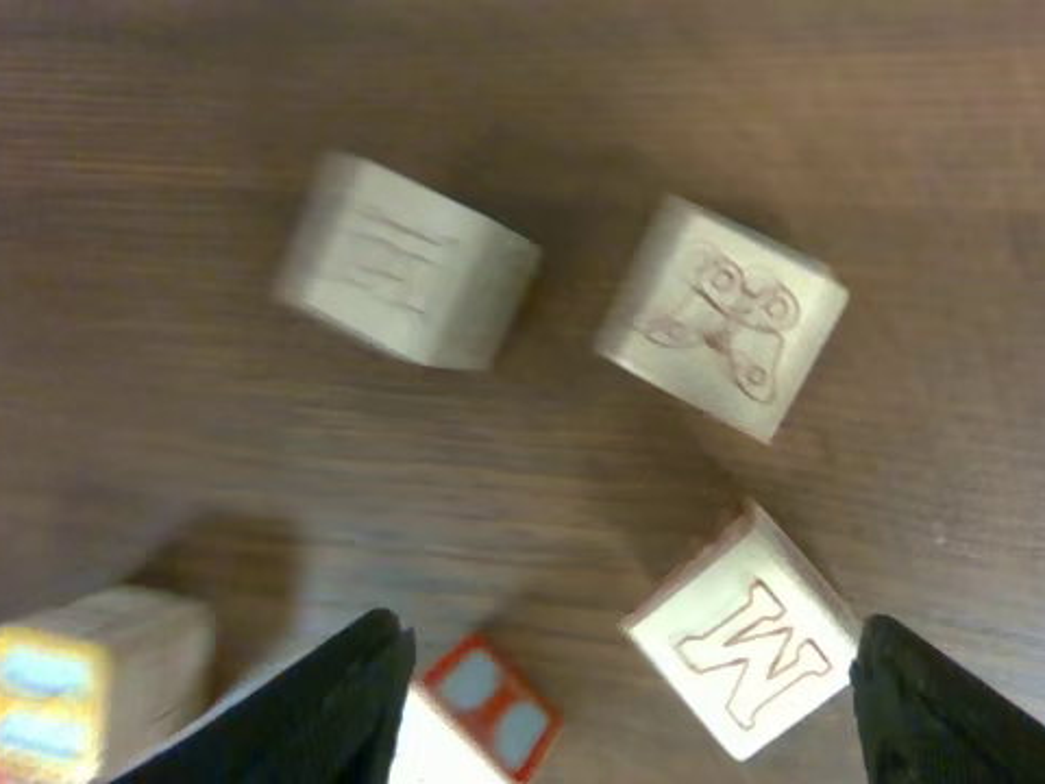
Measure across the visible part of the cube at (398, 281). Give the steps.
Physical span ≈ 2.9 cm
Opposite edges: (369, 342), (440, 195)
Span in the image = √((440 − 369)² + (342 − 195)²) = 163 px
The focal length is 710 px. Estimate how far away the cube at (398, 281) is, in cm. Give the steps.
Distance from the camera = focal length × physical span / span in the image = 710 × 2.9 / 163 = 12.6 cm
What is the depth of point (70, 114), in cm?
16.9
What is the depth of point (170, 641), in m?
0.16
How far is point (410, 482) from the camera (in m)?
0.16
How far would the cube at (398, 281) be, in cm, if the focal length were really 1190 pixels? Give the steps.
Distance from the camera = focal length × physical span / span in the image = 1190 × 2.9 / 163 = 21.2 cm
